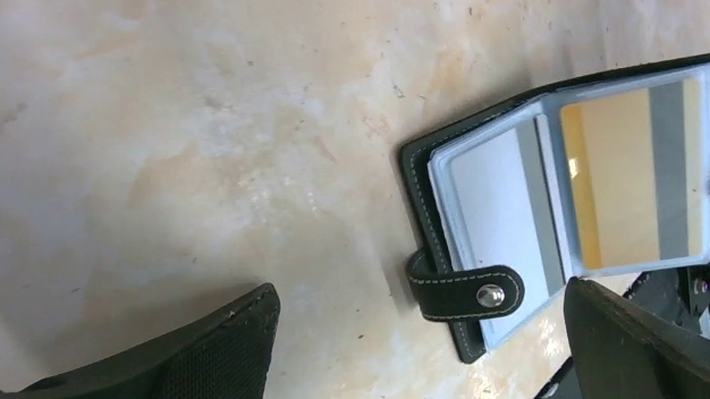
<question>In 3D, how far are the fingertips from the card holder located at x=471, y=296? (Unit: centimetres) Roughly is fine.</question>
<answer>3 centimeters</answer>
